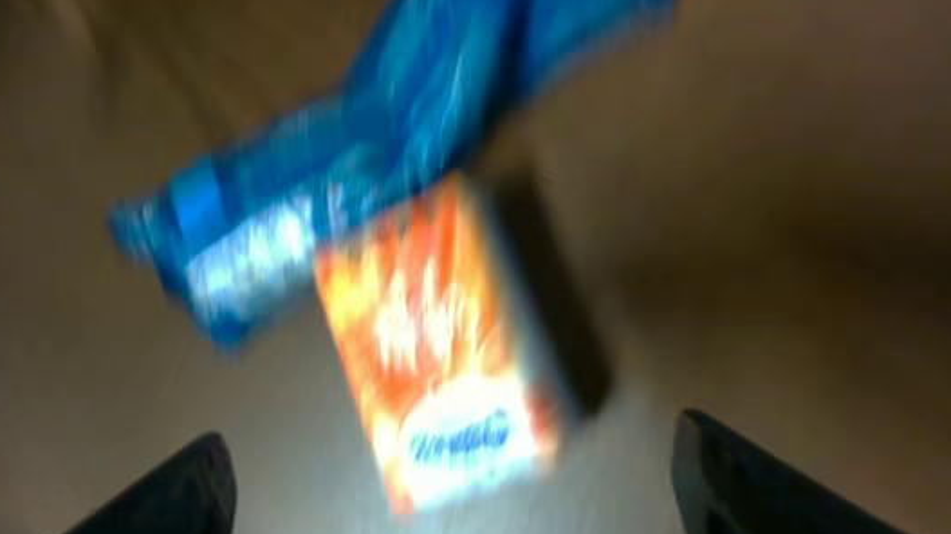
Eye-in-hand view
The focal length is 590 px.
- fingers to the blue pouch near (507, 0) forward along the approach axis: 3 in
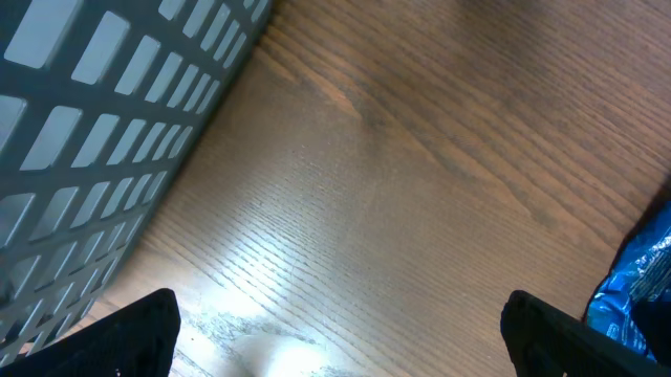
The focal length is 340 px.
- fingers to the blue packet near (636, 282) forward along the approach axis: 6 in
